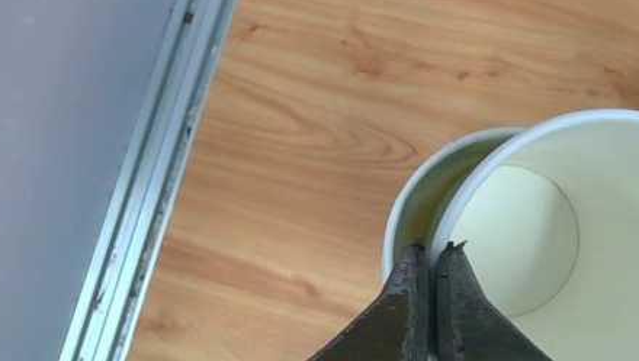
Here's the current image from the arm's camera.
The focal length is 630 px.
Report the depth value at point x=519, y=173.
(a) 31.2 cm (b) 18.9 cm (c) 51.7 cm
b

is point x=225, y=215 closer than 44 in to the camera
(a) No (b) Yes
b

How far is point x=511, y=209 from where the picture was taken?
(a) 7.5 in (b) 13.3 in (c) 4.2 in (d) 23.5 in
a

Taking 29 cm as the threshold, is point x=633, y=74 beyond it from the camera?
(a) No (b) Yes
b

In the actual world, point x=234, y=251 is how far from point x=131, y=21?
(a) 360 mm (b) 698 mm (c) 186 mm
c

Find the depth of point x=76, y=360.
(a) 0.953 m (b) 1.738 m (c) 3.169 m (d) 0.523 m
d

